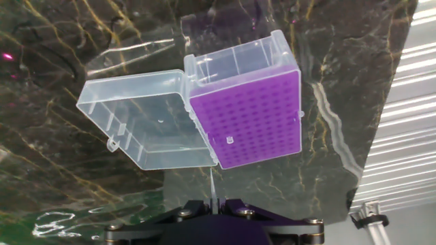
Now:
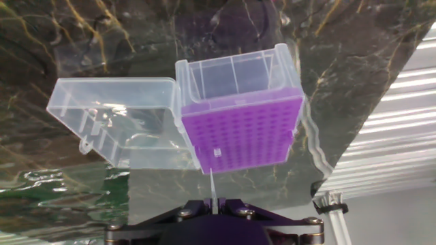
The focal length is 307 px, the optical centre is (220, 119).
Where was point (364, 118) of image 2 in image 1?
[380, 108]
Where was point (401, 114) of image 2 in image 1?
[418, 101]
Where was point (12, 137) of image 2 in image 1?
[51, 144]
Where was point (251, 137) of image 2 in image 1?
[259, 121]
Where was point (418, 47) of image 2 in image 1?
[412, 24]
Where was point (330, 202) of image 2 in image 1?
[368, 214]
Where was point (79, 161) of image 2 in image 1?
[110, 170]
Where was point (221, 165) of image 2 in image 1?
[237, 157]
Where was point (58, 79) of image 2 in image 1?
[86, 81]
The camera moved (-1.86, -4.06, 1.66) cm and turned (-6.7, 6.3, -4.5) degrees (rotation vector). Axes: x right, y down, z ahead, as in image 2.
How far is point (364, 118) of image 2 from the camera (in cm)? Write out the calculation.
Same point in image 1: (380, 108)
Lens distortion: small
With the camera's turn undone = (380, 108) rotated by (6.7, -6.3, 4.5) degrees = (342, 84)
Parallax in y = 84 - 118 = -34 px
Pixels from centre = 84 - 119 = -35 px
Depth = (focal length * move down - pixels from centre * move ahead) / parallax = (307 * (-4.06) - (-35) * 1.66) / (-34) = (-1246.42 - (-58.1)) / (-34) = -1188.32 / (-34) = 35.0 cm
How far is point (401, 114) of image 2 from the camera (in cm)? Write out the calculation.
Same point in image 1: (418, 101)
Lens distortion: small
With the camera's turn undone = (418, 101) rotated by (6.7, -6.3, 4.5) degrees = (377, 80)
Parallax in y = 80 - 114 = -34 px
Pixels from centre = 80 - 119 = -39 px
Depth = (focal length * move down - pixels from centre * move ahead) / parallax = (307 * (-4.06) - (-39) * 1.66) / (-34) = (-1246.42 - (-64.74)) / (-34) = -1181.68 / (-34) = 34.8 cm
